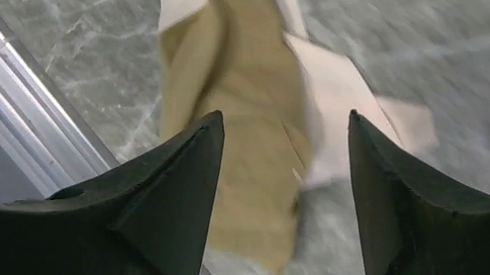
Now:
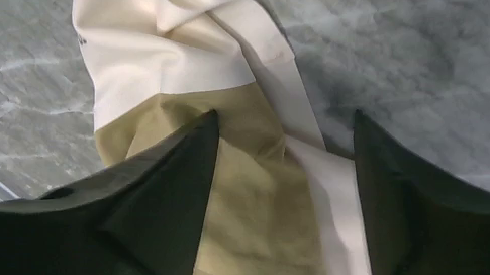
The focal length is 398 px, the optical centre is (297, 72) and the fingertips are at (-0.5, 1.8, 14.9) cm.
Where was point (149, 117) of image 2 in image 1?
[194, 28]
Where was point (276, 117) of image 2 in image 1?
[277, 17]
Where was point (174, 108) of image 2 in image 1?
[216, 1]
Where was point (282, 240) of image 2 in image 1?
[277, 96]
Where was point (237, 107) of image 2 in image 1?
[255, 4]
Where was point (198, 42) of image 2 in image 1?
out of view
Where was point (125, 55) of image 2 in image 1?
out of view
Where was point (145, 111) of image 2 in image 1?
[193, 22]
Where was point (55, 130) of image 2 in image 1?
[120, 52]
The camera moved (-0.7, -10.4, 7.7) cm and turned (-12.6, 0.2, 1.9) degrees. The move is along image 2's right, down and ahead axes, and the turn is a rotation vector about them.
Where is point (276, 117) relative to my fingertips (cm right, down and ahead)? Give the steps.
In image 1: (277, 17)
Lens distortion: small
Corrected for the turn = (277, 17) rotated by (12.6, -0.2, -1.9) degrees = (271, -76)
Parallax in y = -76 - 117 = -193 px
Pixels from centre = -76 - 72 = -148 px
Depth = (focal length × move down - pixels from centre × move ahead) / parallax = (398 × (-10.4) - (-148) × 7.7) / (-193) = (-4139.2 - (-1139.6)) / (-193) = -2999.6 / (-193) = 15.5 cm
Right of the camera = (x - centre x) × depth / focal length = (276 - 297) × 15.5 / 398 = -0.8 cm
Down from the camera = (y - centre y) × depth / focal length = (117 - 72) × 15.5 / 398 = 1.8 cm
From the fingertips = (right, down, depth) - fingertips = (-0.8, 1.8, 15.5) - (-0.5, 1.8, 14.9) = (-0.3, 0.0, 0.6) cm
If I closed now, would that point be between the fingertips? yes
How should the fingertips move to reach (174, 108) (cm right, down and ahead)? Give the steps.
In image 1: (216, 1)
Lens distortion: small
Corrected for the turn = (216, 1) rotated by (12.6, -0.2, -1.9) degrees = (205, -92)
Parallax in y = -92 - 108 = -200 px
Pixels from centre = -92 - 72 = -164 px
Depth = (focal length × move down - pixels from centre × move ahead) / parallax = (398 × (-10.4) - (-164) × 7.7) / (-200) = (-4139.2 - (-1262.8)) / (-200) = -2876.4 / (-200) = 14.4 cm
Right of the camera = (x - centre x) × depth / focal length = (174 - 297) × 14.4 / 398 = -4.5 cm
Down from the camera = (y - centre y) × depth / focal length = (108 - 72) × 14.4 / 398 = 1.3 cm
From the fingertips = (right, down, depth) - fingertips = (-4.5, 1.3, 14.4) - (-0.5, 1.8, 14.9) = (-4.0, -0.5, -0.5) cm
If I closed now, would that point be between the fingertips? maybe
